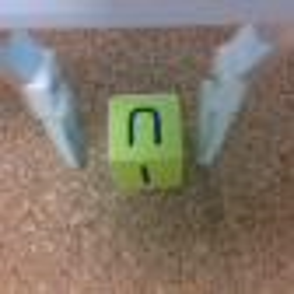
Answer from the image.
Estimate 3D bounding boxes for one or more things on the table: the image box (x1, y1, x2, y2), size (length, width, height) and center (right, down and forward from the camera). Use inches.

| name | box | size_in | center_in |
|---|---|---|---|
| yellow-green cube | [108, 94, 182, 189] | [1.4, 1.3, 1.3] | [0.0, 0.0, 7.0] |

